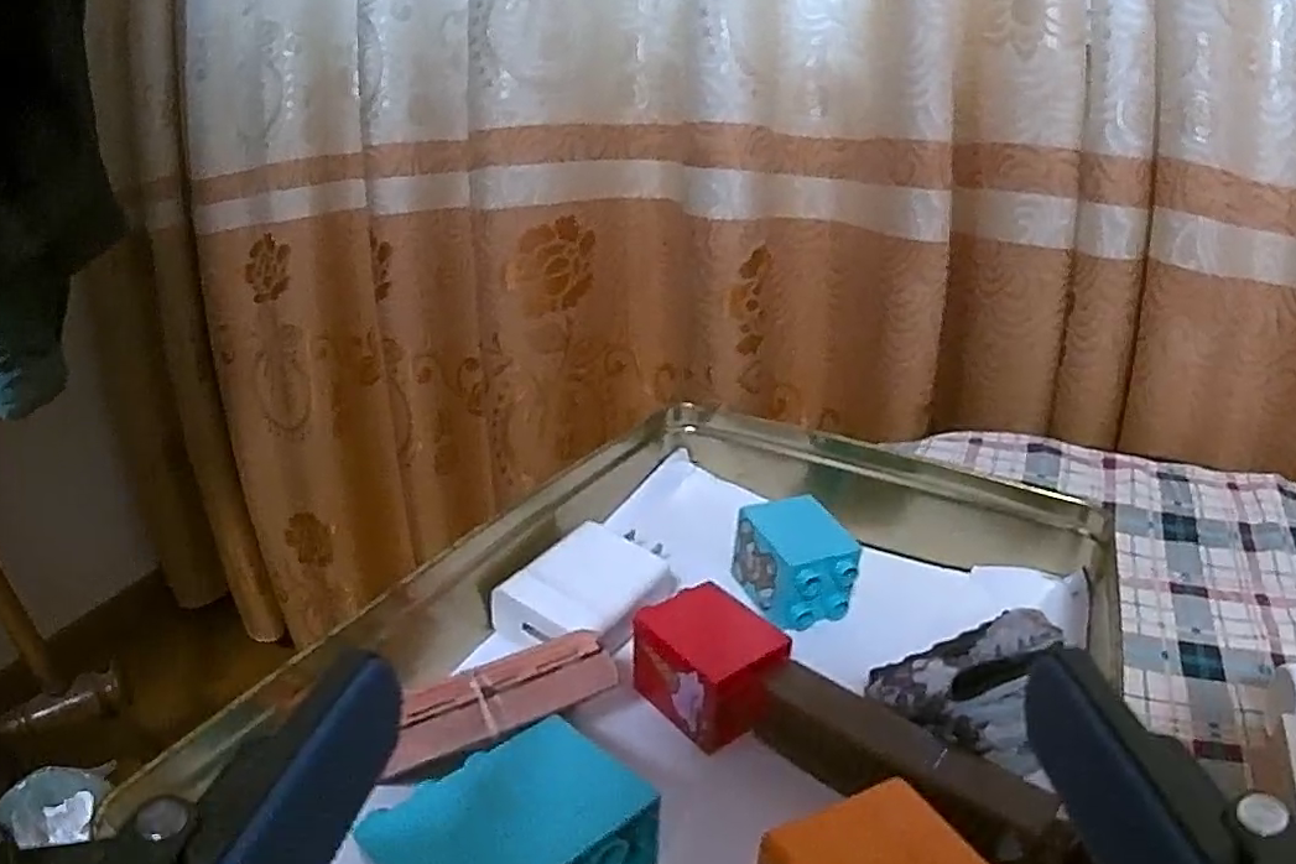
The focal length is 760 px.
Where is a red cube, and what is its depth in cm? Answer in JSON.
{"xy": [706, 676], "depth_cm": 20.4}
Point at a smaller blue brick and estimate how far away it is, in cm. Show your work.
Pixel: (796, 557)
Edges: (740, 509), (845, 614)
Size in the image = √((845 - 740)² + (614 - 509)²) = 148 px
Physical size ≈ 5.5 cm
Depth = focal length · physical size / size in the image = 760 · 5.5 / 148 = 28.2 cm
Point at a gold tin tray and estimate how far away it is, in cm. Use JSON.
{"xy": [982, 492], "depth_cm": 29.6}
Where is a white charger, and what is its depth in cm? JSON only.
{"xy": [577, 597], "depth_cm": 24.2}
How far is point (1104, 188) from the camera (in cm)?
41.1
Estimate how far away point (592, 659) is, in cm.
19.5
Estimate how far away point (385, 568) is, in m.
0.899
